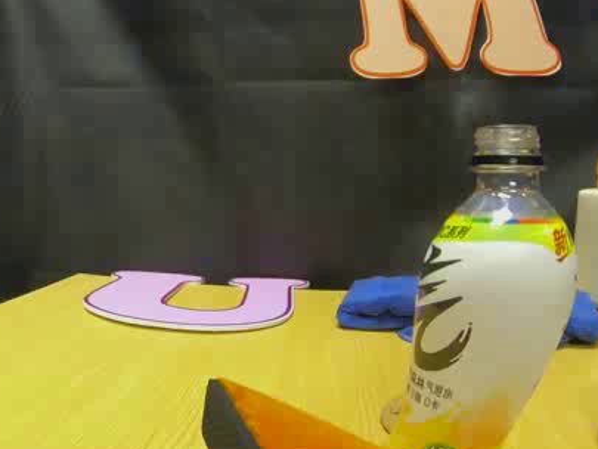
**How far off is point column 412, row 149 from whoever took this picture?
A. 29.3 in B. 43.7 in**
A. 29.3 in

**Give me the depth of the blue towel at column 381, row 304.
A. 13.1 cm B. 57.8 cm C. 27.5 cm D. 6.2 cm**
B. 57.8 cm

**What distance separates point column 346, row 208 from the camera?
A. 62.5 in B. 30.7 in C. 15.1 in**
B. 30.7 in

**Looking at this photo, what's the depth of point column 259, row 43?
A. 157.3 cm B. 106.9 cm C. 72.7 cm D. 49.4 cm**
C. 72.7 cm

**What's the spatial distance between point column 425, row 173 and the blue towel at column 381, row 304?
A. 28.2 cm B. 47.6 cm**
A. 28.2 cm

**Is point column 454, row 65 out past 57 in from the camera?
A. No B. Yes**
A. No

